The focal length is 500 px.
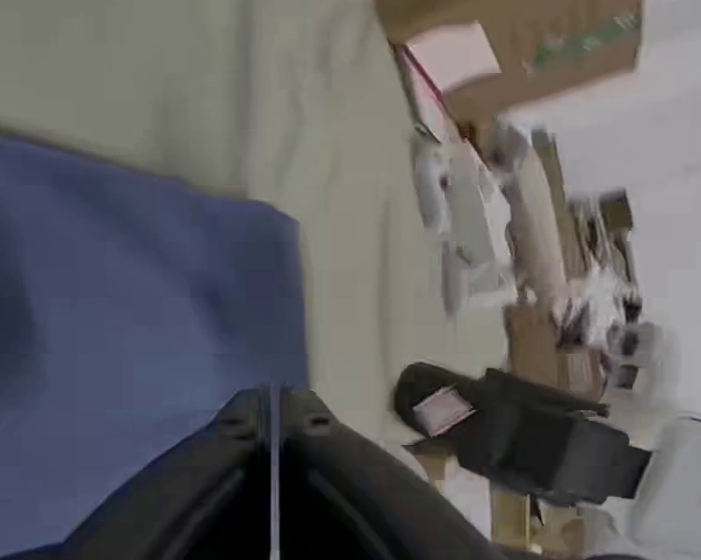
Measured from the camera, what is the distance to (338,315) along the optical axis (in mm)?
445

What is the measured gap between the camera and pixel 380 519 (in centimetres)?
7.0

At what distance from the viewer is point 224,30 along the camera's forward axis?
1.125 feet

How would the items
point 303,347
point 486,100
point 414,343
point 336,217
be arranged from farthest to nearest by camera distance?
point 486,100
point 414,343
point 336,217
point 303,347

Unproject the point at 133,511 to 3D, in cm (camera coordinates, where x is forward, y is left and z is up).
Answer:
(6.6, 3.1, -3.6)

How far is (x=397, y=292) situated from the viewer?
24.18 inches

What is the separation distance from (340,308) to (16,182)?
0.316 meters

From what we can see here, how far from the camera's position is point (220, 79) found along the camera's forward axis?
1.071 feet

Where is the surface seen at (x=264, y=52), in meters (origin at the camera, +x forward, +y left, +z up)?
(0.401, 0.072, 0.199)

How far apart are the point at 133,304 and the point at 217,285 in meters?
0.069

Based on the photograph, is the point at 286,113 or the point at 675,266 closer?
the point at 286,113

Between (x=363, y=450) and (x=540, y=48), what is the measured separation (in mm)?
965

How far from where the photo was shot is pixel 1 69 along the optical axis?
0.544 feet

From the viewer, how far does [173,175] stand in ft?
0.878

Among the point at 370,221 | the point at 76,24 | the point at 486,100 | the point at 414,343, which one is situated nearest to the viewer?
the point at 76,24

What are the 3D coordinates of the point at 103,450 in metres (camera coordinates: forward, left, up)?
(0.194, 0.104, -0.079)

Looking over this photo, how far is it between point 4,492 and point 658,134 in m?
2.995

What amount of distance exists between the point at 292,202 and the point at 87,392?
24.7 cm

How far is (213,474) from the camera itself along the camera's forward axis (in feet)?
0.250

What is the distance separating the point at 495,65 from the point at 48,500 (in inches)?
38.22

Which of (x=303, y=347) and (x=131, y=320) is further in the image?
(x=303, y=347)

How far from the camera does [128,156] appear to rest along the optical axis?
0.776 ft

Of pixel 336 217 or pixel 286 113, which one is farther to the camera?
pixel 336 217
